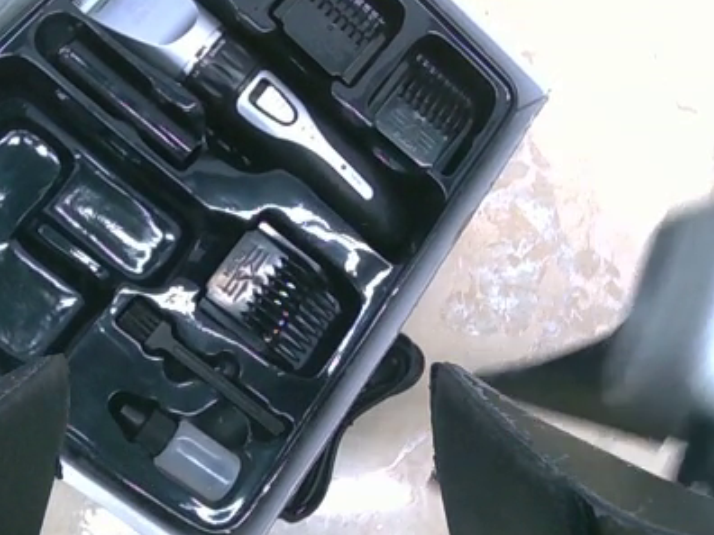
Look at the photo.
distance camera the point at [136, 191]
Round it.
12 inches or so.
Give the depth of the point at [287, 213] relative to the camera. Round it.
12 inches or so.
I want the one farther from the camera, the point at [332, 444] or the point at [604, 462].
the point at [332, 444]
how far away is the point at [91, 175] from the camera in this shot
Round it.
Maybe 12 inches.
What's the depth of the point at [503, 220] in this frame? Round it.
Depth: 16 inches.
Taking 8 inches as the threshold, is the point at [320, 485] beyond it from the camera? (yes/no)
yes
